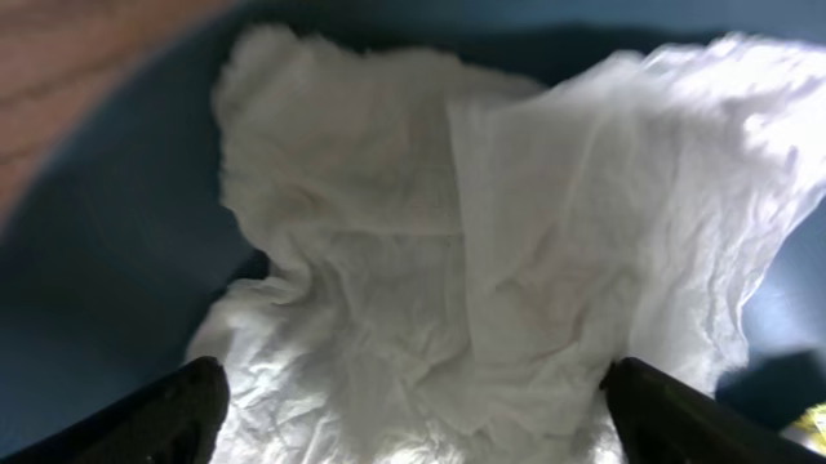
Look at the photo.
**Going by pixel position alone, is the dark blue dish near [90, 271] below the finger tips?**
No.

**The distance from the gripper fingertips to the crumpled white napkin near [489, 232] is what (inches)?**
1.5 inches.

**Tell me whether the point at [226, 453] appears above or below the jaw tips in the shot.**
Below.

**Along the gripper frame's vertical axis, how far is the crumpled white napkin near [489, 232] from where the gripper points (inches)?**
1.1 inches up.

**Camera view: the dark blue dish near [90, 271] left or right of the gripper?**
Left.

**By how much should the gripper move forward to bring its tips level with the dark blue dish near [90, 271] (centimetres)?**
3.1 centimetres.

